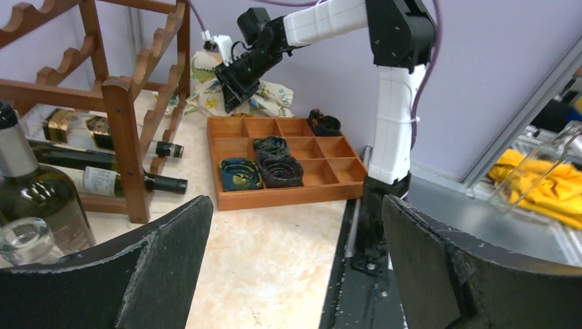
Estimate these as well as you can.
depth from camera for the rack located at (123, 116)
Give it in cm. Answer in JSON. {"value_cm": 37.7}
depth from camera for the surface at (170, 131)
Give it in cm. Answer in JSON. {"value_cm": 66.0}
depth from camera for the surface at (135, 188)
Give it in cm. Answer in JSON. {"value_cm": 46.2}
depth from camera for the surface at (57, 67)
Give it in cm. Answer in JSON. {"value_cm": 64.2}
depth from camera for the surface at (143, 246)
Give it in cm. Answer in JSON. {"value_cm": 8.4}
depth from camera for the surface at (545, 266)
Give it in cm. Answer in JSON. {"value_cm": 6.2}
